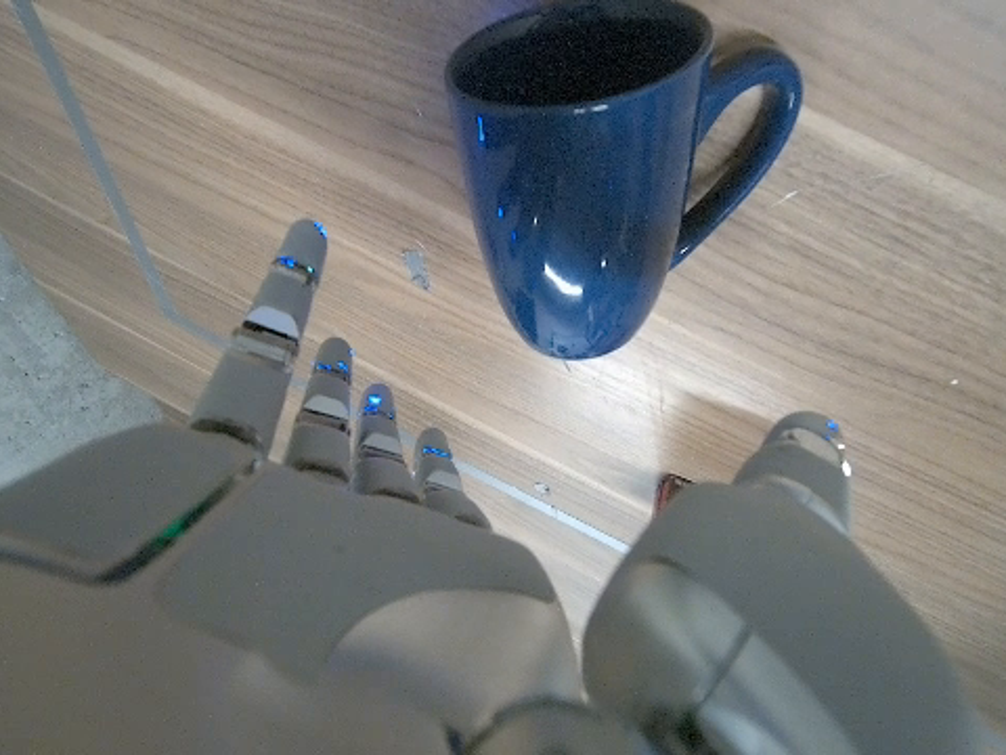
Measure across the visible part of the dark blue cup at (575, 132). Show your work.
Real size ≈ 11.5 cm
Edge pixels: (465, 42), (703, 237)
Size in the image = √((703 − 465)² + (237 − 42)²) = 308 px
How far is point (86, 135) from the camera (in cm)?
33.9
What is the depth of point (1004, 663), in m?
0.345
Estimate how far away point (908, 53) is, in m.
0.150
